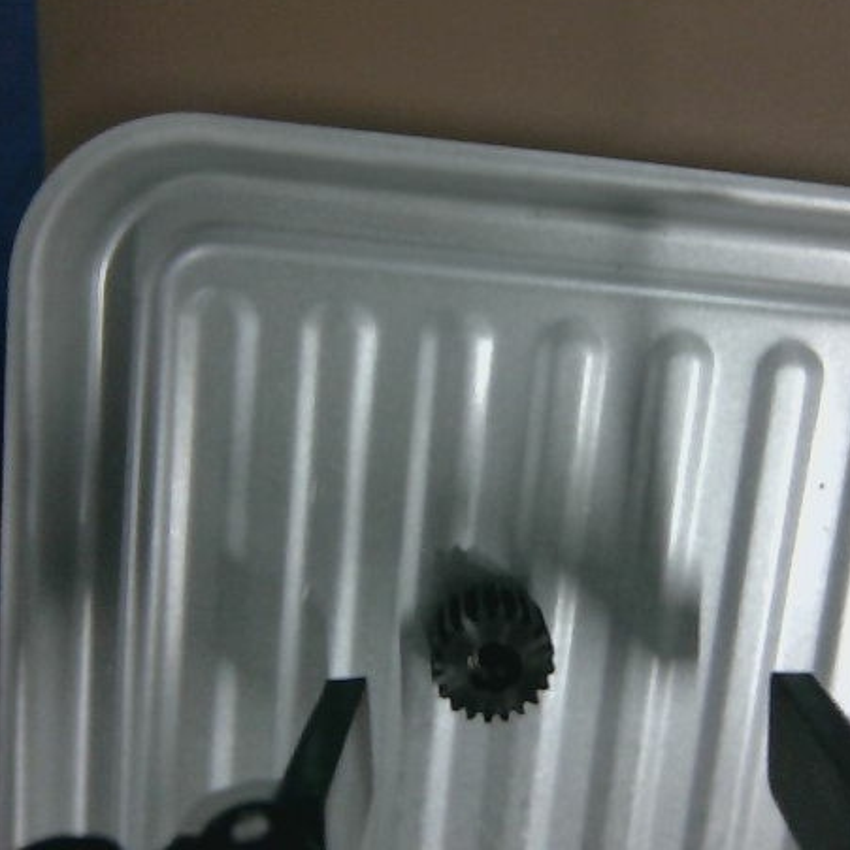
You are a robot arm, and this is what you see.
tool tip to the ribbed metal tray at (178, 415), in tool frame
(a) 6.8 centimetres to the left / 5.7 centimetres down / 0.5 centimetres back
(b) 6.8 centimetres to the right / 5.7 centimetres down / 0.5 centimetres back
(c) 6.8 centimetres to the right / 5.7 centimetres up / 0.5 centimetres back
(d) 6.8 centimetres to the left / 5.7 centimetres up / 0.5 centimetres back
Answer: (d)
